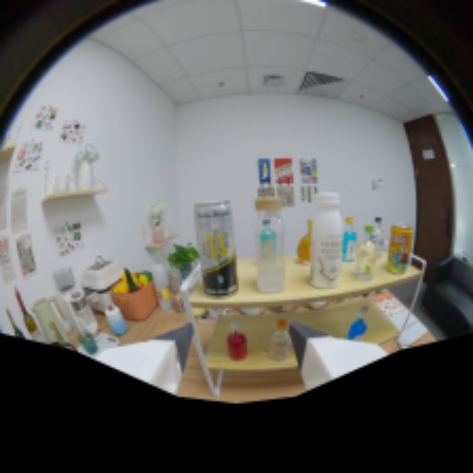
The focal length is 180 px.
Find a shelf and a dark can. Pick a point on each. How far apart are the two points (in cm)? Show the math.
Shelf: at (317, 288), depth ≈ 27.2 cm
Dark can: at (216, 250), depth ≈ 25.5 cm
Offset in the image plane ≈ 17.2 cm
Depth offset = 27.2 − 25.5 = 1.7 cm
Distance = √(offset in the image plane² + depth offset²) = √(17.2² + 1.7²) = 17.3 cm
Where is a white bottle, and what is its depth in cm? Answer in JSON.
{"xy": [326, 241], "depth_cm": 24.7}
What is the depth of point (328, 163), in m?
1.86
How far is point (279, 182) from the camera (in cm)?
196.3
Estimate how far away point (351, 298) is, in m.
0.72
